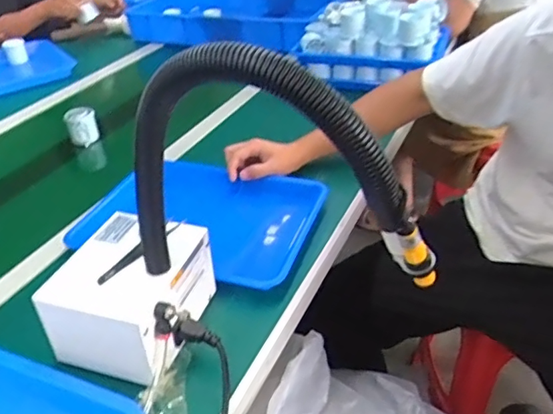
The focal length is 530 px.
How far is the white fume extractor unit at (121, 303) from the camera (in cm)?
61.3
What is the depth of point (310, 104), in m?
0.428
